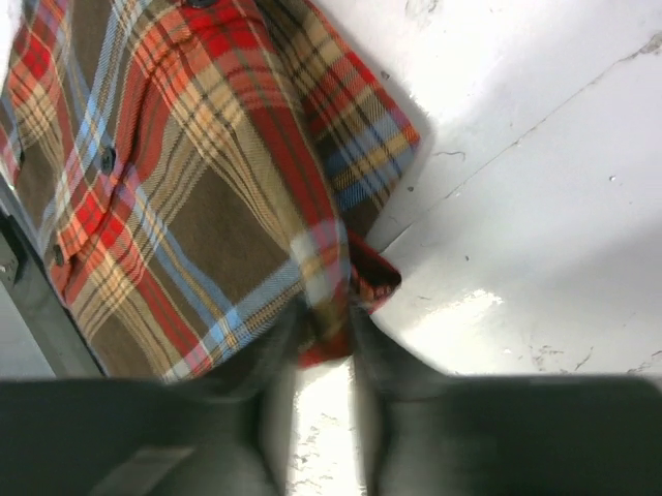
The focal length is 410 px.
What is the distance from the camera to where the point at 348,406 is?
0.222m

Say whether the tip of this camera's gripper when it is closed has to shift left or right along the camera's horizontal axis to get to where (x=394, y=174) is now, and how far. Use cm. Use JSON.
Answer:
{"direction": "right", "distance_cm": 2.7}

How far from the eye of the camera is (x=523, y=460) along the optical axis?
0.098 ft

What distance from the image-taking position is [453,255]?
164 mm

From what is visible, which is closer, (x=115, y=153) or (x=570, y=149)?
(x=570, y=149)

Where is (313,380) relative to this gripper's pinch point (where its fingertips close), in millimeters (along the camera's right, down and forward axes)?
(-7, 55, 82)

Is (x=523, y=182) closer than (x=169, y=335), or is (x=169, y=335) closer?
(x=523, y=182)

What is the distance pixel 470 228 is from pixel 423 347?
0.060m

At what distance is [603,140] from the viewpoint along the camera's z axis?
12.5 centimetres

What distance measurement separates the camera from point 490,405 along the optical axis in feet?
0.109

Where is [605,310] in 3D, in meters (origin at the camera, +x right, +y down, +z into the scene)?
(0.095, 0.021, 0.138)

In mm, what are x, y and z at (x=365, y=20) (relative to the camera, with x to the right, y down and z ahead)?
(14, -90, 157)

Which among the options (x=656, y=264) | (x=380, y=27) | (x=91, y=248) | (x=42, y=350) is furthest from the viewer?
(x=42, y=350)

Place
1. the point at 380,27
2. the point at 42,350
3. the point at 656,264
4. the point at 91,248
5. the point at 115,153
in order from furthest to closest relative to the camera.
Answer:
the point at 42,350 > the point at 91,248 > the point at 115,153 > the point at 380,27 > the point at 656,264

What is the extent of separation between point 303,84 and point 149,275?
116mm

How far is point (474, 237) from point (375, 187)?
0.043 meters

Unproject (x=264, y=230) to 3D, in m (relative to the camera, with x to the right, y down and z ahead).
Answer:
(-0.023, -0.007, 0.147)

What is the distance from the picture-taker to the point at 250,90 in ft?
0.451

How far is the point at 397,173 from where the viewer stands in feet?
0.518

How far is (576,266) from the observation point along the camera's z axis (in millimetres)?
139

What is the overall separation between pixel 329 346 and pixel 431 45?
11.3 cm

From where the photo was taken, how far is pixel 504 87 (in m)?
0.137

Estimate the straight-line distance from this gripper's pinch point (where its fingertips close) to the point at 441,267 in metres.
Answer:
0.054

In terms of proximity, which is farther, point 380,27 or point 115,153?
point 115,153

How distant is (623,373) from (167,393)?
0.159 m

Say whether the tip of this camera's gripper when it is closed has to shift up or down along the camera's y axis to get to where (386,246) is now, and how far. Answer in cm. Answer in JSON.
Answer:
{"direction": "up", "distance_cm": 2.2}

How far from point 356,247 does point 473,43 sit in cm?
8.4
